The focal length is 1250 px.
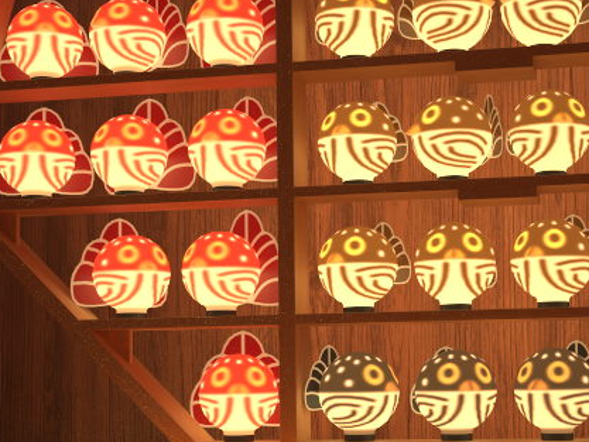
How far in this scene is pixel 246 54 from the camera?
226 centimetres

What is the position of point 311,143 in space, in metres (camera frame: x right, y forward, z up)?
(0.04, 2.82, 0.17)

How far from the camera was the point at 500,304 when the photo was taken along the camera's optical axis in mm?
2672

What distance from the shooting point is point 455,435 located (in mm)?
2075

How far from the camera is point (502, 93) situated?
8.93ft

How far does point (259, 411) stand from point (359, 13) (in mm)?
708

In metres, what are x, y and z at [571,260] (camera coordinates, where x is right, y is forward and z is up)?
(0.45, 2.03, -0.06)

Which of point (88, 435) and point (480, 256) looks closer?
point (480, 256)

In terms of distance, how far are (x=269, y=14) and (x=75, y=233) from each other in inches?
34.2

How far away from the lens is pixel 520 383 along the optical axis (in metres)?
2.05

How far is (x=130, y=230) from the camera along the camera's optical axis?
2.37m

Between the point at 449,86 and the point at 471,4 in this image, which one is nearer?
the point at 471,4

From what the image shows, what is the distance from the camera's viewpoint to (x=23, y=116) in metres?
3.00

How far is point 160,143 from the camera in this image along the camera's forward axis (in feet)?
7.47

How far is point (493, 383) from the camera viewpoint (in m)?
2.08

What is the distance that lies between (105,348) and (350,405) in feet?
1.49

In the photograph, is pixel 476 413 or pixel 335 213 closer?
pixel 476 413

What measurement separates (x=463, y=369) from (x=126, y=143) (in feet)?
2.36

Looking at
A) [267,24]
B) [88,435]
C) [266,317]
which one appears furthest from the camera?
[88,435]

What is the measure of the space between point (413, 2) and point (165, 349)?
3.45 feet

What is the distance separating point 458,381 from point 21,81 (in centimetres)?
97

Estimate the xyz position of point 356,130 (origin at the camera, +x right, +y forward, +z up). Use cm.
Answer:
(11, 214, 15)

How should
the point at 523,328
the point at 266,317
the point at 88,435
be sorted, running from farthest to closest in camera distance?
1. the point at 88,435
2. the point at 523,328
3. the point at 266,317
